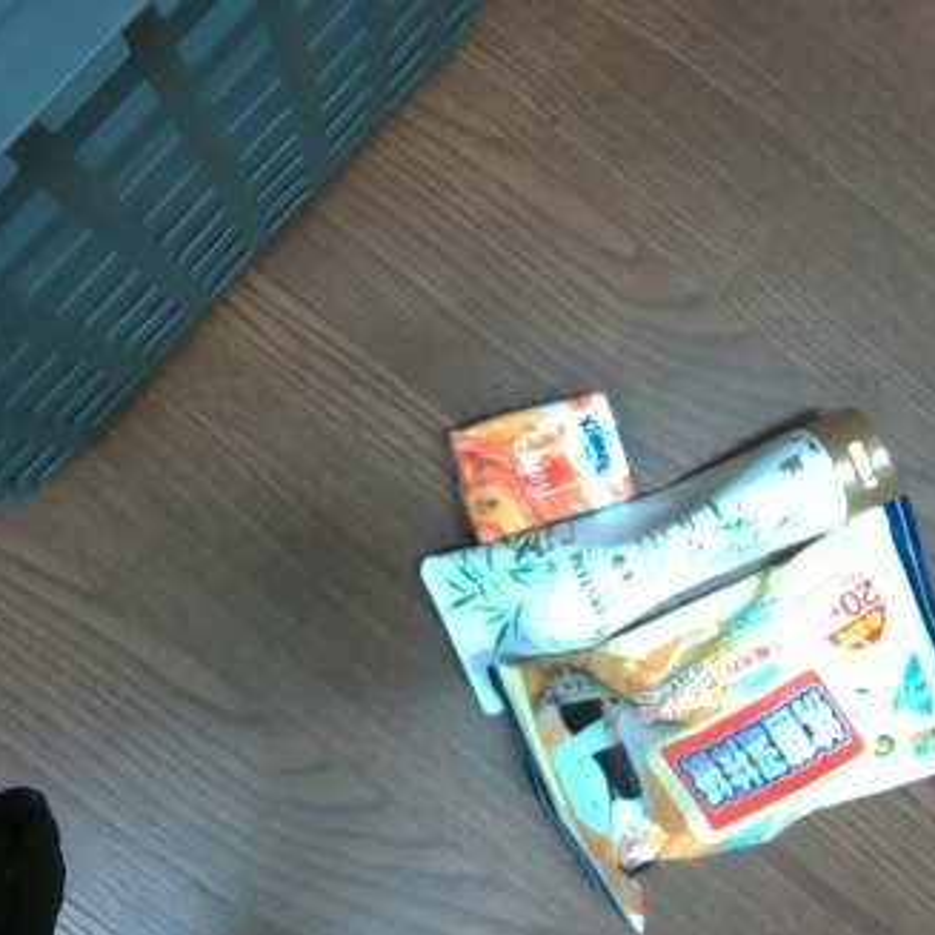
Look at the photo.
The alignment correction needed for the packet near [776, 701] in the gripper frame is 10.8 cm right and 18.6 cm down.
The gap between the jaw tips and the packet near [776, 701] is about 34.3 cm.
